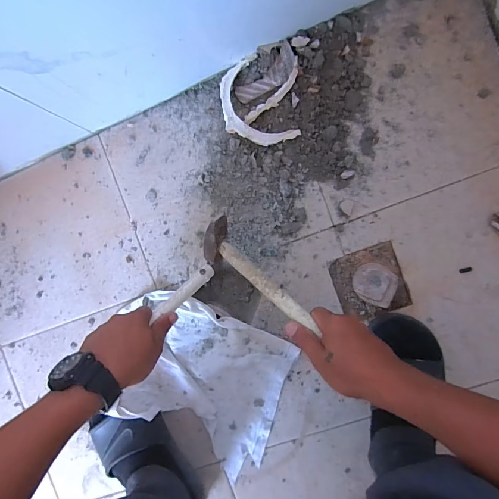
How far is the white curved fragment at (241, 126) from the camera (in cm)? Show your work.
Edges: (255, 55), (255, 143)
Actual size ≈ 12.8 cm
Size in pixels = 143 - 55 = 88 px
Focal length ≈ 350 px
Depth = focal length * actual size / size in pixels = 350 * 12.8 / 88 = 50.9 cm
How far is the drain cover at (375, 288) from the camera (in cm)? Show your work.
Edges: (353, 275), (395, 294)
Actual size ≈ 6.7 cm
Size in pixels = sqrt((395 - 353)^2 + (294 - 275)^2) = 46 px
Depth = focal length * actual size / size in pixels = 350 * 6.7 / 46 = 51.0 cm
